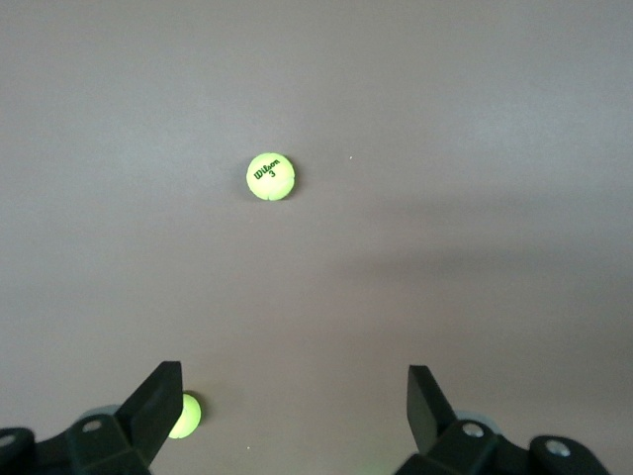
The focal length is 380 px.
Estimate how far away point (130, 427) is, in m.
0.116
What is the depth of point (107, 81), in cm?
56.8
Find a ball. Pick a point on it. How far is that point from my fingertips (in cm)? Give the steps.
Where the fingertips would meet: pixel (295, 386), depth ~ 16.4 cm
Ball: pixel (271, 172), depth ~ 53.4 cm
Ahead = object depth - fingertip depth = 53.4 - 16.4 = 37.0 cm
Right of the fingertips ~ -5.7 cm
Down from the fingertips ~ -15.8 cm
Distance = sqrt(ahead**2 + right**2 + down**2) = sqrt(37.0**2 + (-5.7)**2 + (-15.8)**2) = 40.6 cm
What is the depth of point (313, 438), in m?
0.675
